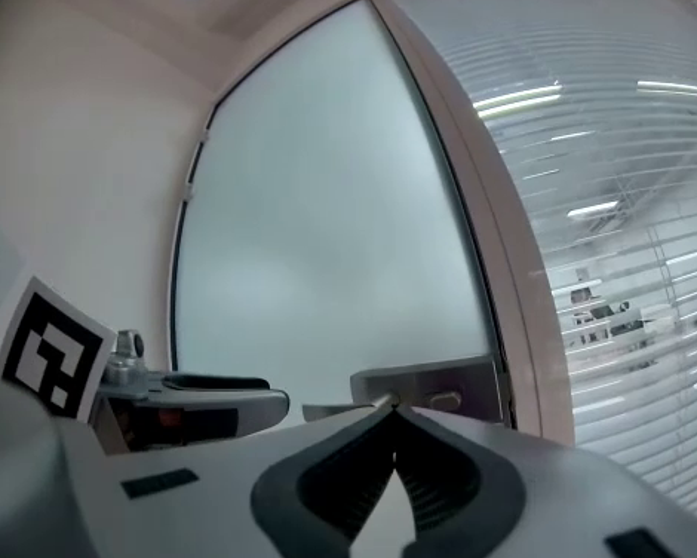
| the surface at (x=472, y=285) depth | 217 millimetres |
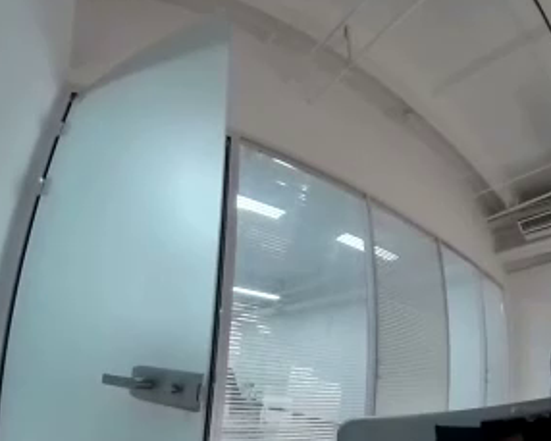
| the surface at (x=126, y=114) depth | 978 millimetres |
